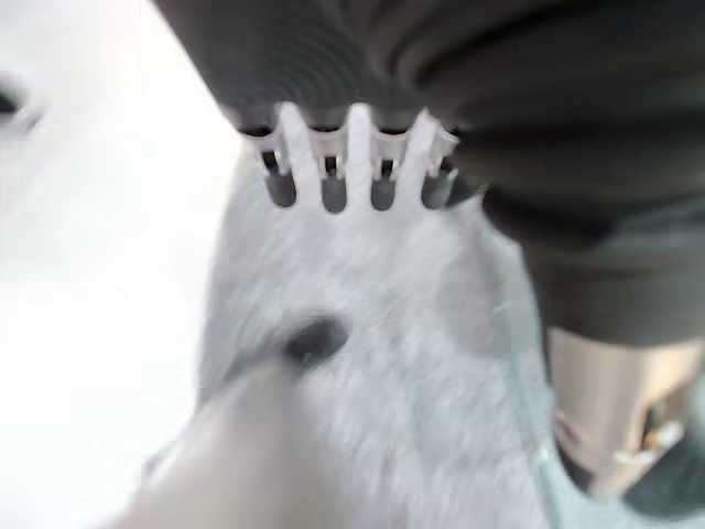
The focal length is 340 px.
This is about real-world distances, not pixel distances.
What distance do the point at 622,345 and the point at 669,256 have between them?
3.3 cm

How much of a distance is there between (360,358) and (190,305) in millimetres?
313

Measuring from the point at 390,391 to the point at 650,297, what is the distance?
22.46 inches

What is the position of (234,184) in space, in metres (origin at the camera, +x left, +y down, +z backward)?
(0.233, -0.184, -0.639)

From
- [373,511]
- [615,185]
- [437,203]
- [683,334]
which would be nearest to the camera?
[615,185]

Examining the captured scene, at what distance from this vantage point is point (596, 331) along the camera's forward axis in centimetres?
8.7

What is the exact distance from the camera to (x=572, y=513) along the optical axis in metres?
0.62

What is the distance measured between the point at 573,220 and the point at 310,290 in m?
0.59

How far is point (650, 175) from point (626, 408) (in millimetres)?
85

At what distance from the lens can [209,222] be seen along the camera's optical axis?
628 mm

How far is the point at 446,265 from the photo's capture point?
65.2 cm

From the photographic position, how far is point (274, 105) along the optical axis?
0.218 ft

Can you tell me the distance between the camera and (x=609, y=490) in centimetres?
12.9

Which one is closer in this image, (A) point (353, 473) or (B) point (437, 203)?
(B) point (437, 203)

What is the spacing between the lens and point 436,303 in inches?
25.23

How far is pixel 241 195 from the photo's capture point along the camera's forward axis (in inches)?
25.09

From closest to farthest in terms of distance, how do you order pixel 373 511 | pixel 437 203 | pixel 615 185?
pixel 615 185 < pixel 437 203 < pixel 373 511

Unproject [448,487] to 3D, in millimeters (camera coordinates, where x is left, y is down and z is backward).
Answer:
(-153, 352, -602)

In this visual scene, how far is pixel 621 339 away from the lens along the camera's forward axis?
85mm

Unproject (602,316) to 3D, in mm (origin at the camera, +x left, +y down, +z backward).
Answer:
(-58, 8, -83)

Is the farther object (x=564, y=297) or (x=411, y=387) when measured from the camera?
(x=411, y=387)

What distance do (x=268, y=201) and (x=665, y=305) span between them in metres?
0.63

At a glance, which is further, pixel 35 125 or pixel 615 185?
pixel 35 125
